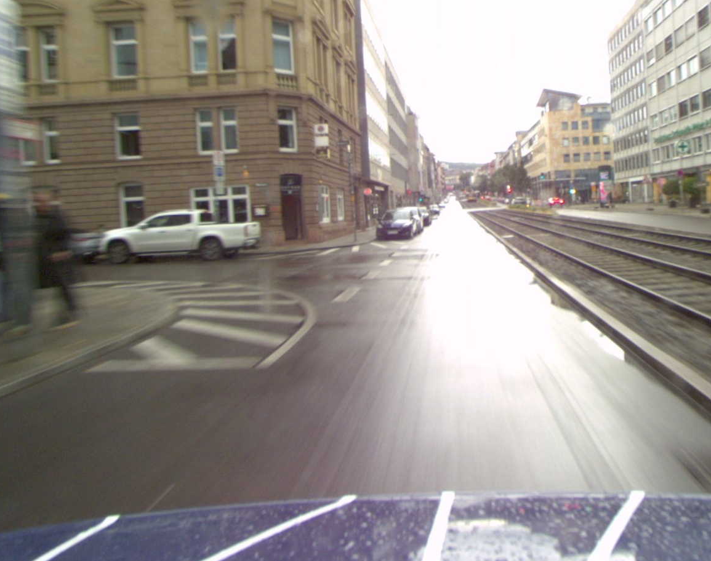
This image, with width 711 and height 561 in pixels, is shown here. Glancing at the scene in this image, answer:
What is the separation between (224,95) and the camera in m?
23.7

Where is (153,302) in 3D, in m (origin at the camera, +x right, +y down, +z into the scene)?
(-3.46, 0.34, 10.83)

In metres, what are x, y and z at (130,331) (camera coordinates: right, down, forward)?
(-2.92, 0.63, 8.29)

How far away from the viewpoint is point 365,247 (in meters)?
24.2

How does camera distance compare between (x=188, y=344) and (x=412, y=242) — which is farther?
(x=412, y=242)

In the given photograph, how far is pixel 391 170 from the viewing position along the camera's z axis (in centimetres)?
5167

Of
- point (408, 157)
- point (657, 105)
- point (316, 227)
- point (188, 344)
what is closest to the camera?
point (188, 344)

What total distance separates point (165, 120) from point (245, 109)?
337 cm

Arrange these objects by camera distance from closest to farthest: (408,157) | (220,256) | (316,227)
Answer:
(220,256)
(316,227)
(408,157)

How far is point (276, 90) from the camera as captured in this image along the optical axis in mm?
23605

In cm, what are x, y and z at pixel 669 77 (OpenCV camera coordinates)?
(2841, -1816, 4508)

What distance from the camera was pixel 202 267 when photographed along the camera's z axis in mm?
19221

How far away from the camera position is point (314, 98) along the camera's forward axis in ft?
81.1

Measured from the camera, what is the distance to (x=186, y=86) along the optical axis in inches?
946

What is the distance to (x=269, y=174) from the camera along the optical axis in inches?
946

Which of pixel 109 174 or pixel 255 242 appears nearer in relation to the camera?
pixel 255 242

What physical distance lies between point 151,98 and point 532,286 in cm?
1921

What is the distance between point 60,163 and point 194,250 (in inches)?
370

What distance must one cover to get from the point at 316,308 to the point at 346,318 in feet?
4.18

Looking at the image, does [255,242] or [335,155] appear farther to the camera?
[335,155]

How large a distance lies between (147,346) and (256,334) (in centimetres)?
135

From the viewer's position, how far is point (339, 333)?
26.1 feet

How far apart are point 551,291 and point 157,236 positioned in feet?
47.9
